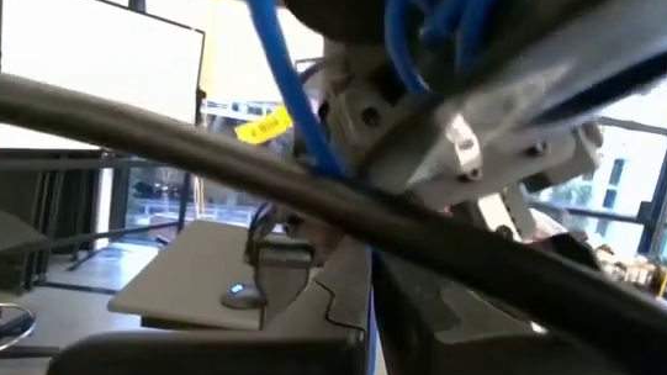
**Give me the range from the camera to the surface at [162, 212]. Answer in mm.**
3175 mm from the camera.

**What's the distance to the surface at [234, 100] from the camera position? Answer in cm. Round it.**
Roughly 299 cm.

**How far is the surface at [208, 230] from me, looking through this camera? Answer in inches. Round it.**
Maybe 48 in.

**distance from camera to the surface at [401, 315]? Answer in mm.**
About 73 mm from the camera.

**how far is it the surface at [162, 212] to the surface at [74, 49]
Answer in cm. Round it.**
Around 140 cm.

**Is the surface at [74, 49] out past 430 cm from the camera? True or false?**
False.

